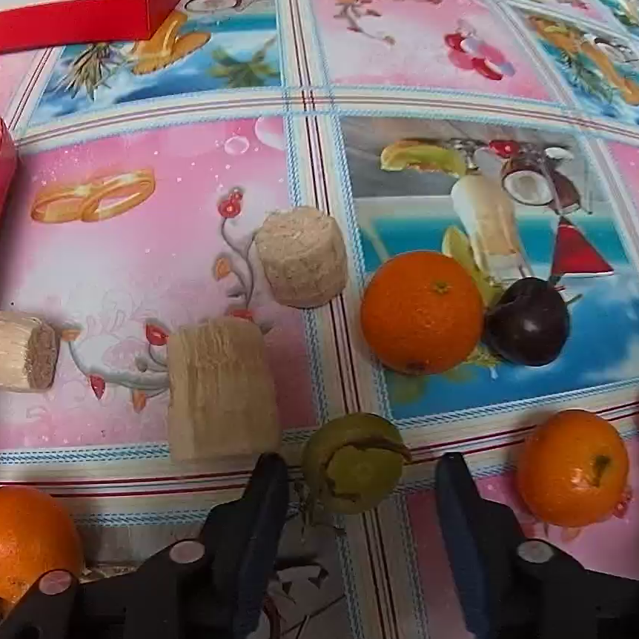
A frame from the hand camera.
Packing a shelf left to right in the order shown in the photo, does the green fruit @ (355, 457) go in before or after the tan chunk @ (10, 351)?
after
Imagine a barrier running down the left edge of the frame. Which would be nearer to it sideways, the tan chunk or the green fruit @ (355, 457)?
the tan chunk
If the screen darkens row by row starting at the bottom, which of the green fruit @ (355, 457) or the tan chunk goes dark first?
the green fruit
